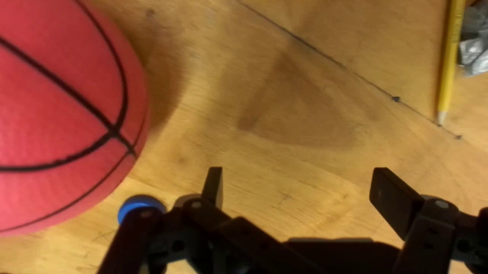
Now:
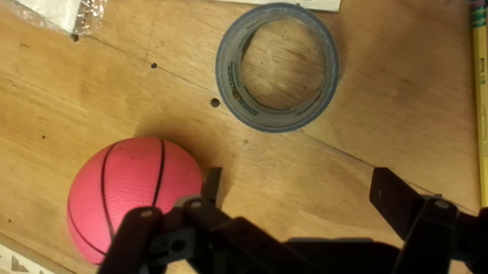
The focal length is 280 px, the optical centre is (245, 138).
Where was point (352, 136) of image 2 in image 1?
[308, 11]
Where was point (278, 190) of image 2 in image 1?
[202, 96]
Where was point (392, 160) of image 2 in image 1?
[352, 49]
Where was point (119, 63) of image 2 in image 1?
out of view
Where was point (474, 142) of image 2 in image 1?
[441, 25]
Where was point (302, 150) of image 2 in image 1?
[238, 32]
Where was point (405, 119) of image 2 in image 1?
out of view
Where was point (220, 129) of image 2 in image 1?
out of view
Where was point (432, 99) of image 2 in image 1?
out of view
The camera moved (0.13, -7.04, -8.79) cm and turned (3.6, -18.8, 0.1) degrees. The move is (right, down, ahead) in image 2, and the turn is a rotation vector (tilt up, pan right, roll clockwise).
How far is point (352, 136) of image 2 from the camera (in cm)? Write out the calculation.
Match in image 1: (308, 11)
Lens distortion: small
With the camera's turn undone = (308, 11) rotated by (-3.6, 18.8, -0.1) degrees = (413, 15)
Shift in y = 15 − 136 = -121 px
Pixels from centre = 15 − 138 = -123 px
Depth = (focal length × move down − pixels from centre × move ahead) ÷ shift = (280 × (-7.04) − (-123) × (-8.79)) ÷ (-121) = (-1971.2 − 1081.17) ÷ (-121) = -3052.37 ÷ (-121) = 25.2 cm
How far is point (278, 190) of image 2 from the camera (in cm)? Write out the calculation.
Match in image 1: (202, 96)
Lens distortion: small
With the camera's turn undone = (202, 96) rotated by (-3.6, 18.8, -0.1) degrees = (295, 114)
Shift in y = 114 − 190 = -76 px
Pixels from centre = 114 − 138 = -24 px
Depth = (focal length × move down − pixels from centre × move ahead) ÷ shift = (280 × (-7.04) − (-24) × (-8.79)) ÷ (-76) = (-1971.2 − 210.96) ÷ (-76) = -2182.16 ÷ (-76) = 28.7 cm
